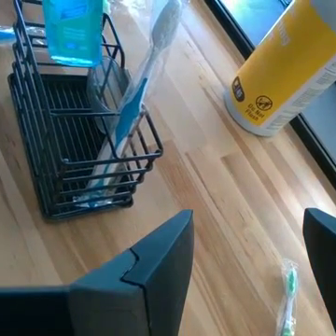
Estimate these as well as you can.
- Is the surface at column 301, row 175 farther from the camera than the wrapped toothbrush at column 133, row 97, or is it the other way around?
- the surface at column 301, row 175
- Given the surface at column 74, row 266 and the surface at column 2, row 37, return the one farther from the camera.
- the surface at column 2, row 37
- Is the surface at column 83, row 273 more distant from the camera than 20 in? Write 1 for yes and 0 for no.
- 0
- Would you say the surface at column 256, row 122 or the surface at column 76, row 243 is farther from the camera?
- the surface at column 256, row 122
